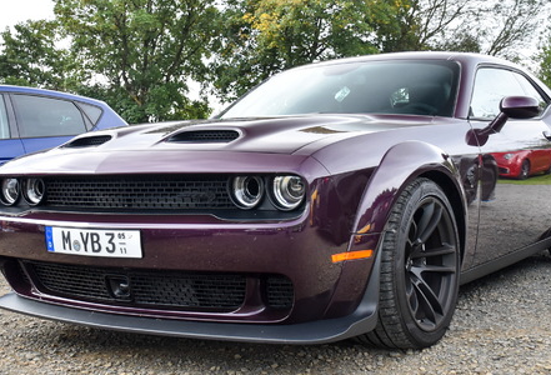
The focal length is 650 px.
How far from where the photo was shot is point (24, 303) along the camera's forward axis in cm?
285

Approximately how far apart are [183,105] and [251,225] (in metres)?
28.8

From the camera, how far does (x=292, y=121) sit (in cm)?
285

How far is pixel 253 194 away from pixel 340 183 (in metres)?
0.31

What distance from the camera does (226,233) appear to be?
2.23 m

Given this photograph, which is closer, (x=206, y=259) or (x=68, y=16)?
(x=206, y=259)

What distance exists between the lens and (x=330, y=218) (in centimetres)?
224

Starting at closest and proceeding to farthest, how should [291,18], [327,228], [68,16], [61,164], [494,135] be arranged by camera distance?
1. [327,228]
2. [61,164]
3. [494,135]
4. [291,18]
5. [68,16]

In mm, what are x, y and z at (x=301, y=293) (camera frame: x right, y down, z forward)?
(90, 363, 2264)

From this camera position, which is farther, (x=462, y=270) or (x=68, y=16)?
(x=68, y=16)

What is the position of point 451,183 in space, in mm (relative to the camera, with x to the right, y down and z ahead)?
(794, -20, 2949)

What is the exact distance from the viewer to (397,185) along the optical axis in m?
2.52

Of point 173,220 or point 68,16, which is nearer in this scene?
point 173,220

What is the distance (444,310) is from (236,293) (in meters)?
1.01

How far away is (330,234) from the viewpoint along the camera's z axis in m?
2.25

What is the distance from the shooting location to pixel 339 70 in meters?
3.79

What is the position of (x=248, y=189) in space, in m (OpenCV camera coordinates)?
(-0.10, 0.01, 2.31)

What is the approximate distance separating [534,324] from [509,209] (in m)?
0.63

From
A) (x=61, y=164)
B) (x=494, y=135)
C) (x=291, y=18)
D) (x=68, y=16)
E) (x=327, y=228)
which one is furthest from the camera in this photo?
(x=68, y=16)

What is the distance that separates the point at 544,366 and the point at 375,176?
1.00 meters

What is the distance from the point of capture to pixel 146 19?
84.5 feet

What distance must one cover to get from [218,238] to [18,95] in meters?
3.69

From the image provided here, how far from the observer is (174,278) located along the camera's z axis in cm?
243
